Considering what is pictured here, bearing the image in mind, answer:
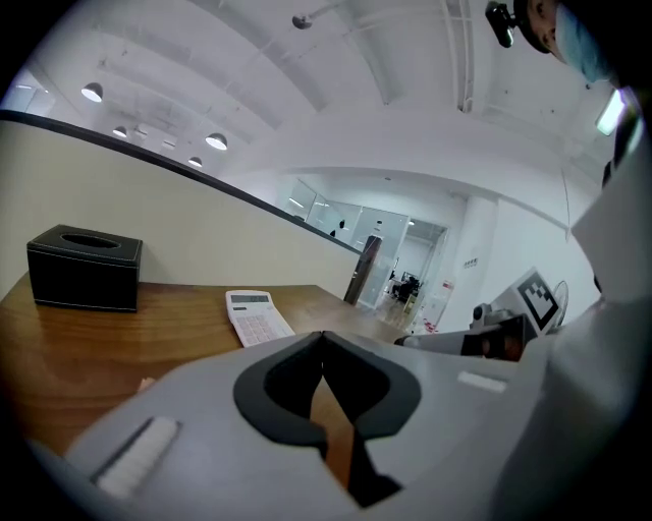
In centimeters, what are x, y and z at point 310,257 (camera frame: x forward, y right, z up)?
(69.5, -6.5, 0.5)

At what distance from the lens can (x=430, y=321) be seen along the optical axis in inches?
73.27

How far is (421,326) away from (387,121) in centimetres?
315.0

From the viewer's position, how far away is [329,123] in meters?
2.327

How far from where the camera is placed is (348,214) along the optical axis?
4.018 metres

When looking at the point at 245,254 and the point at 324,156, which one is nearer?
the point at 245,254

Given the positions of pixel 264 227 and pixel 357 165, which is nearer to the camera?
pixel 264 227

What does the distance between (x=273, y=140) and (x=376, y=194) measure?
2.765 meters

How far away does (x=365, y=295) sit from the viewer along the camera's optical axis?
11.560 feet

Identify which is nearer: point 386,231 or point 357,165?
point 357,165

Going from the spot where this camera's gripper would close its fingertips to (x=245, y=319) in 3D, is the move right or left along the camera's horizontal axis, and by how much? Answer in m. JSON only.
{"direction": "left", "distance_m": 0.170}

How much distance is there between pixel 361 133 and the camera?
2061 millimetres

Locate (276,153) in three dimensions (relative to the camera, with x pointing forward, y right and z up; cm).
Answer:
(293.1, -105.5, 234.5)

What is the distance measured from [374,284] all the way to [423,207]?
81.42 inches

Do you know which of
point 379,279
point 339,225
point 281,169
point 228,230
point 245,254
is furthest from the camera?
point 339,225

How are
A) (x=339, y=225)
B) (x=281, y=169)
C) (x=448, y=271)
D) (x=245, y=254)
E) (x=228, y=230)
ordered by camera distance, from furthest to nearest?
1. (x=339, y=225)
2. (x=281, y=169)
3. (x=448, y=271)
4. (x=245, y=254)
5. (x=228, y=230)

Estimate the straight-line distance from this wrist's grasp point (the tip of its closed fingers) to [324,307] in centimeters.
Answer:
45.9

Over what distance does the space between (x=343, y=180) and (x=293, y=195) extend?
53.98 inches

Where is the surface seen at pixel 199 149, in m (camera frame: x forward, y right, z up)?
(2.620, -3.020, 2.664)

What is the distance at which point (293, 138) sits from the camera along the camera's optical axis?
106.74 inches

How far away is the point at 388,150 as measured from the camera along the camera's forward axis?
1859 millimetres

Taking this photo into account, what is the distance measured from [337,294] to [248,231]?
0.839m

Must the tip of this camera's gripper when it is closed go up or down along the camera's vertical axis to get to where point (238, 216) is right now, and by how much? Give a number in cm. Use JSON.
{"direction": "up", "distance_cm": 16.8}

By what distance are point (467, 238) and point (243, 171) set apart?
195.96 inches

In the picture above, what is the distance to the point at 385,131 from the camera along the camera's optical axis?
1.873m

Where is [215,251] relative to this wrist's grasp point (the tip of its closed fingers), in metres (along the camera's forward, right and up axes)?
(0.241, -0.290, 0.072)

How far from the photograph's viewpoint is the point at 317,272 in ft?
2.576
